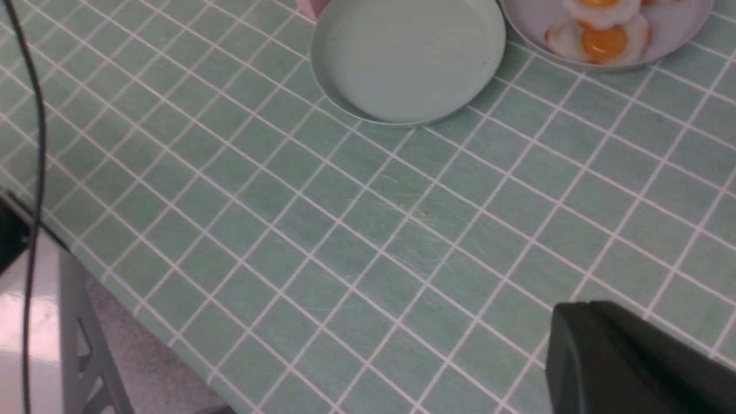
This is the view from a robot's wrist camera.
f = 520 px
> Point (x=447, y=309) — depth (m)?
approx. 0.42 metres
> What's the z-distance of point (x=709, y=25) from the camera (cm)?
approx. 48 centimetres
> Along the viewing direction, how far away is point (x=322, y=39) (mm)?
approx. 532 millimetres
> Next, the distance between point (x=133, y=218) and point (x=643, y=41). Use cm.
approx. 50 centimetres
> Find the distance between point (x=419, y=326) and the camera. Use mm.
approx. 417 millimetres
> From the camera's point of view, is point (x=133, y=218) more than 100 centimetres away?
no
